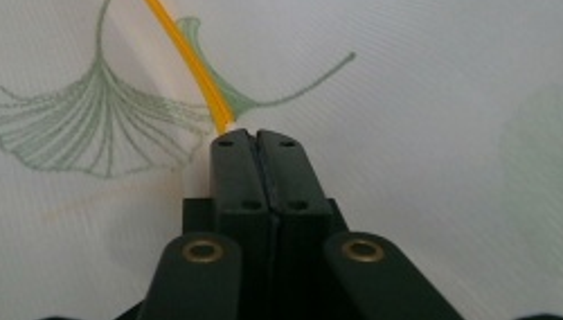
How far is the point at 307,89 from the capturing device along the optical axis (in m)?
0.142

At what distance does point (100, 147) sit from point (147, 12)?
4.9 centimetres

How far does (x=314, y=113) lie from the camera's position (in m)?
0.139

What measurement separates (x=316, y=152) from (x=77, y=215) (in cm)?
6.6

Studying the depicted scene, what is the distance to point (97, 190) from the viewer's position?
0.126 m

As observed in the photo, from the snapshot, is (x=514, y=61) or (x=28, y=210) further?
(x=514, y=61)

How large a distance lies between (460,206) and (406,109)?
1.15 inches

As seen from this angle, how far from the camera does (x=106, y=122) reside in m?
0.133

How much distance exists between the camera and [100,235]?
0.397ft

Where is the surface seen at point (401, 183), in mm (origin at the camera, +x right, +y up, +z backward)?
(31, -6, -133)

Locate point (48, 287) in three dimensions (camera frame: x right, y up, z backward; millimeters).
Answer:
(-57, -32, -115)

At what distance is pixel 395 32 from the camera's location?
5.87 inches

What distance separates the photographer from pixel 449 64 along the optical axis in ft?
0.477

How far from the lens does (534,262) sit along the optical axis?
0.412 feet

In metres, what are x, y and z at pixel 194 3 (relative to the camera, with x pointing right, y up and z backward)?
(-0.028, 0.050, -0.151)

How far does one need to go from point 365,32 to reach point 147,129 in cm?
7.1

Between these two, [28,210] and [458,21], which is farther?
[458,21]

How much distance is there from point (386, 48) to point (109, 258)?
0.319 feet

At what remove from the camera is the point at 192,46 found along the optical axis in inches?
5.77

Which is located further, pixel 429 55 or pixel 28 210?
pixel 429 55

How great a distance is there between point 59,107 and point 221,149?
0.062 m
